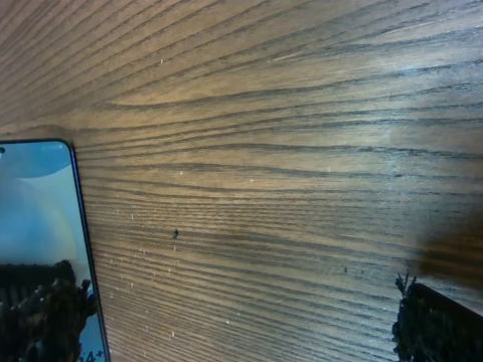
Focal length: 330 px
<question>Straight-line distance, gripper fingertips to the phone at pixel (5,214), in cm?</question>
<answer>16.6</answer>
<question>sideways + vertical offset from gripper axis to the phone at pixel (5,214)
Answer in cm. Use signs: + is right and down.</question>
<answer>(-13.9, 2.5)</answer>
